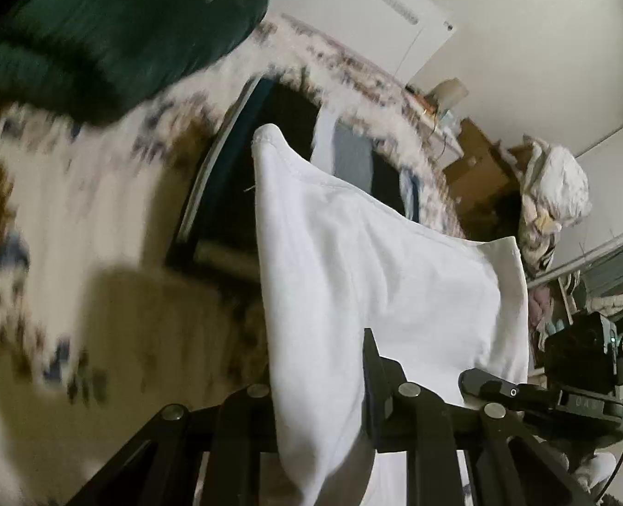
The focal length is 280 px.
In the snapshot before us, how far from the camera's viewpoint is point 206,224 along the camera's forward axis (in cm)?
23.9

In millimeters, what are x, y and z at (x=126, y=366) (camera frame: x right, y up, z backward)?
(-190, -112, -223)

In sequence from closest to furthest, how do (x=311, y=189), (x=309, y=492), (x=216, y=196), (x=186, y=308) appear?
(x=309, y=492), (x=311, y=189), (x=216, y=196), (x=186, y=308)

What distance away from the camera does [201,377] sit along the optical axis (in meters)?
0.265

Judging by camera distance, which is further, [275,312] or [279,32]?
[279,32]

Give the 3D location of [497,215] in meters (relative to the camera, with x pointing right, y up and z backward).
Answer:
(1.321, 0.277, -1.682)

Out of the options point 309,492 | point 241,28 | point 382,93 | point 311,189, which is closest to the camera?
point 309,492

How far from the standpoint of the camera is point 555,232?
4.128 feet

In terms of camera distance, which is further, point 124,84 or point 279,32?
point 279,32

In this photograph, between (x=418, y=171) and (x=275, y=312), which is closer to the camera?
(x=275, y=312)

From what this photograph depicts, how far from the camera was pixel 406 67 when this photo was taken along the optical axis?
1224 millimetres

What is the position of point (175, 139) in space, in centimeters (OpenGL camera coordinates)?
(-20.7, 17.1, -36.7)

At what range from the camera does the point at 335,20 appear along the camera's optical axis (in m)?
0.976

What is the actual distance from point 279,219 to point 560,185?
6.442ft

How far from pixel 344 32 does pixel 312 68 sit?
57.6 centimetres

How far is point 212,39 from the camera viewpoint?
44.0cm

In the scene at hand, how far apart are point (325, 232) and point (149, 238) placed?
263 mm

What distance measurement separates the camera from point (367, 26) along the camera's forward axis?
101.0 cm

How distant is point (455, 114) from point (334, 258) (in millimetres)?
1979

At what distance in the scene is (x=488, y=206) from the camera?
1.791 m

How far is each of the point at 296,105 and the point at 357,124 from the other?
482 mm

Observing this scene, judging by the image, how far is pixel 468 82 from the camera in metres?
1.320

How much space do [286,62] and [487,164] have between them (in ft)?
4.500
